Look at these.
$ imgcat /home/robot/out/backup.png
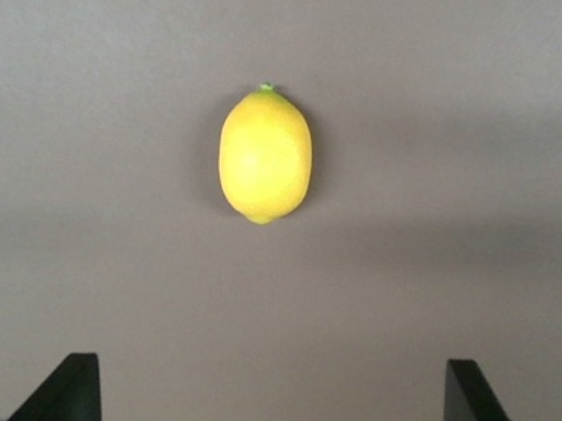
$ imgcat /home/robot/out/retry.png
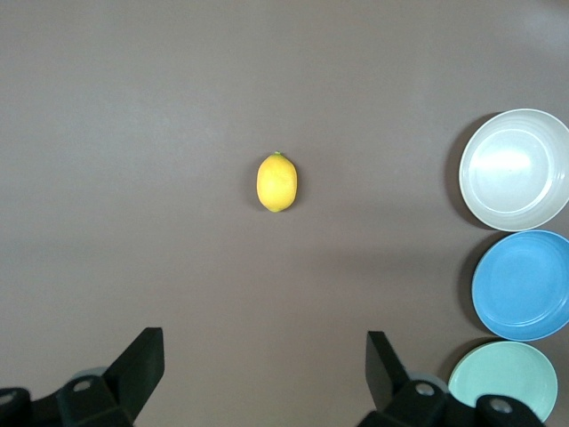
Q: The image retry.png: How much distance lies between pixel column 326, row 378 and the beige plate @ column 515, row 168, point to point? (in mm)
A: Around 486 millimetres, point to point.
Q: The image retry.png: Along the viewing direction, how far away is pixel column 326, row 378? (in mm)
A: Close to 622 millimetres.
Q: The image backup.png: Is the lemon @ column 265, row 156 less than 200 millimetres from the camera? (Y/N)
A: N.
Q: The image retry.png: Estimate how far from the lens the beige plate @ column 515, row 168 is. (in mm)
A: Somewhere near 567 millimetres.
